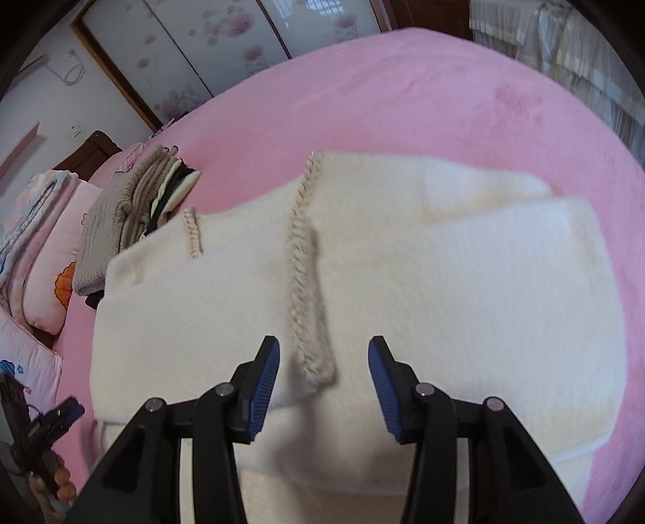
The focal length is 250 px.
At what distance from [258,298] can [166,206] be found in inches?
11.77

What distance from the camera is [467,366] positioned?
0.115 metres

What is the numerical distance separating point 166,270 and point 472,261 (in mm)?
308

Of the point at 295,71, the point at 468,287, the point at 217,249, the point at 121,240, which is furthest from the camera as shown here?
the point at 295,71

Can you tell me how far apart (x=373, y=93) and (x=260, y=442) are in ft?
1.565

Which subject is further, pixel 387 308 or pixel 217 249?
pixel 217 249

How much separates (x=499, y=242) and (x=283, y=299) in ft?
0.522

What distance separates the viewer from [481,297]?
0.128 m

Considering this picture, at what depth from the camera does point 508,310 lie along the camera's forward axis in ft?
0.383

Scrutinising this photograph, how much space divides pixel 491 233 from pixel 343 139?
0.708 ft

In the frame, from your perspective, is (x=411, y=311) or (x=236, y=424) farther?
(x=411, y=311)

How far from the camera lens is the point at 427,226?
165 millimetres

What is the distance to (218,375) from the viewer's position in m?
0.168

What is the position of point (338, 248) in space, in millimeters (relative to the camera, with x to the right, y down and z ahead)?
(11, -22, 187)

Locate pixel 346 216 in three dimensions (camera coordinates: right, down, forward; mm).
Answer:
(19, -50, 196)

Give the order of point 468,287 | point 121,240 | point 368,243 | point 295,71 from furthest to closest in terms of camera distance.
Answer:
point 295,71, point 121,240, point 368,243, point 468,287

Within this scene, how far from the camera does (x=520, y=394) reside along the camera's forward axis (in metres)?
0.093

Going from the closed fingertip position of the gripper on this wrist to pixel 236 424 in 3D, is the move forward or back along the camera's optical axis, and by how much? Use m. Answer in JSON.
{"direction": "back", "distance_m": 0.065}

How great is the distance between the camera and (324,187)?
216 mm

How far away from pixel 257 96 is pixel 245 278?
0.683 metres

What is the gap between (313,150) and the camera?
285 mm

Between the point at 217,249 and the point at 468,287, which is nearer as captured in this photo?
the point at 468,287

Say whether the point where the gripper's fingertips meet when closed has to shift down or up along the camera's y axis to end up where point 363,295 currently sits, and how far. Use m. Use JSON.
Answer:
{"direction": "up", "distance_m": 0.025}

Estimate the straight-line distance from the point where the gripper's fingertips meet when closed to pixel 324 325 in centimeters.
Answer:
3.2

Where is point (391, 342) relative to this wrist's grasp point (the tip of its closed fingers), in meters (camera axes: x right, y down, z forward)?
(0.040, 0.002, 0.011)

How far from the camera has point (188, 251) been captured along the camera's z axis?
0.841 ft

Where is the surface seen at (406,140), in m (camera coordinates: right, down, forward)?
(0.093, -0.153, 0.232)
